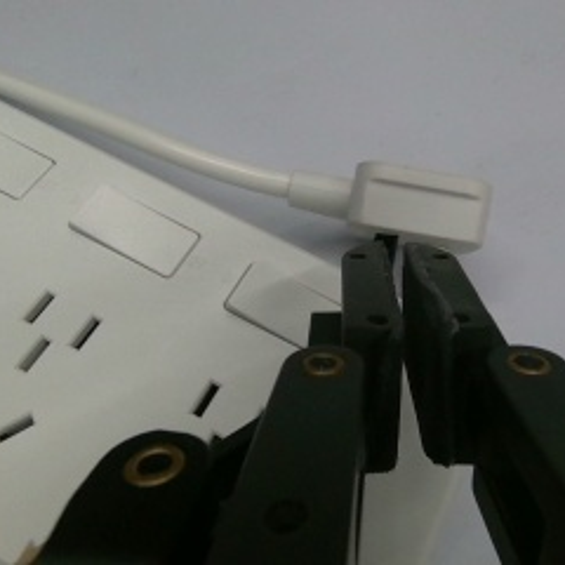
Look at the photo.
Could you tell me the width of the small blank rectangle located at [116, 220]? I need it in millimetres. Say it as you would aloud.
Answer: Fourteen millimetres
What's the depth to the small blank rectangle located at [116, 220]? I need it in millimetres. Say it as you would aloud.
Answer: One hundred twenty-six millimetres
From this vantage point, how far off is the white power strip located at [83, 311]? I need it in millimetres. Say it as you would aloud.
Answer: One hundred sixteen millimetres
